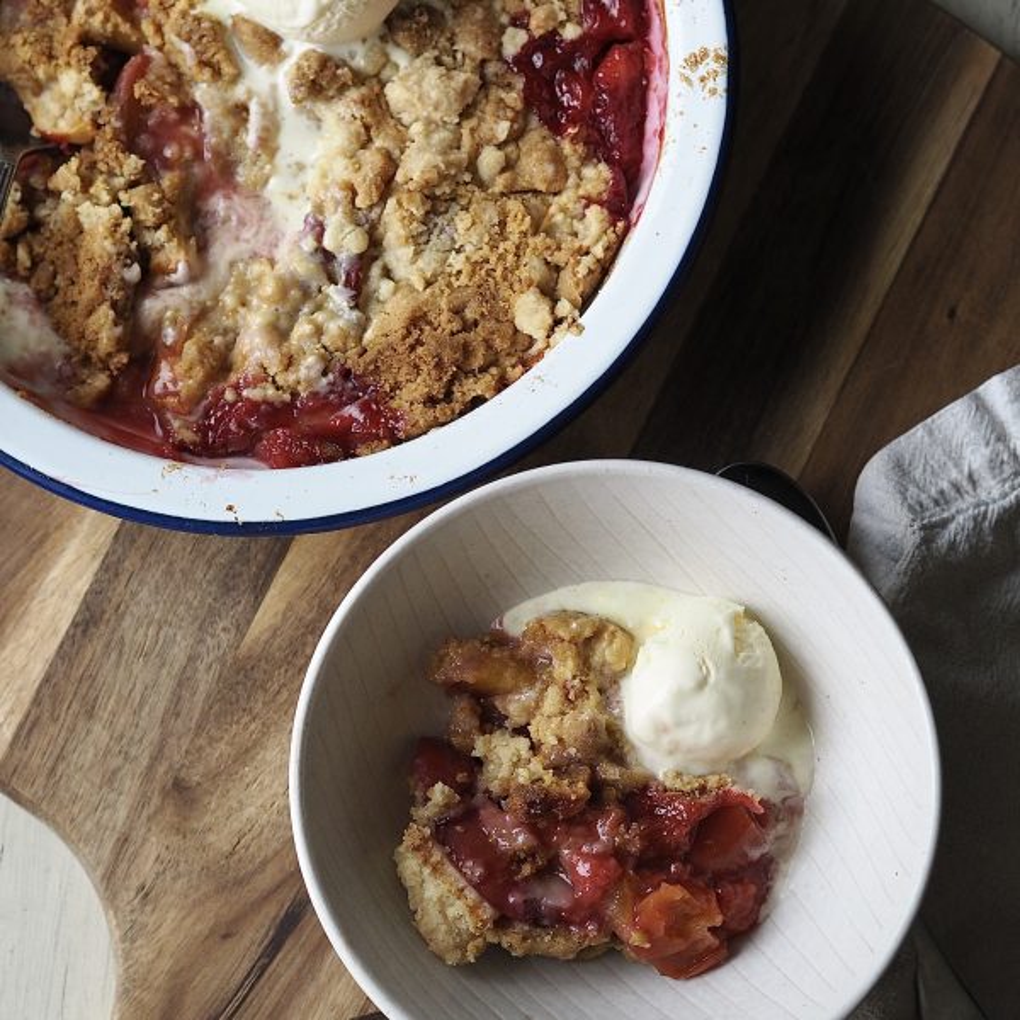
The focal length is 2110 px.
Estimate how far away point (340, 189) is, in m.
0.580
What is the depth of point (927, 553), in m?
0.587
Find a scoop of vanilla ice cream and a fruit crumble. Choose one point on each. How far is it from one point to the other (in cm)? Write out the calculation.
Scoop of vanilla ice cream: pixel (701, 687), depth ≈ 54.7 cm
Fruit crumble: pixel (578, 813), depth ≈ 55.2 cm
Offset across the image ≈ 4.6 cm
Depth offset = 55.2 − 54.7 = 0.5 cm
Straight-line distance = √(offset across the image² + depth offset²) = √(4.6² + 0.5²) = 4.6 cm
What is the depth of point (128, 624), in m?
0.607
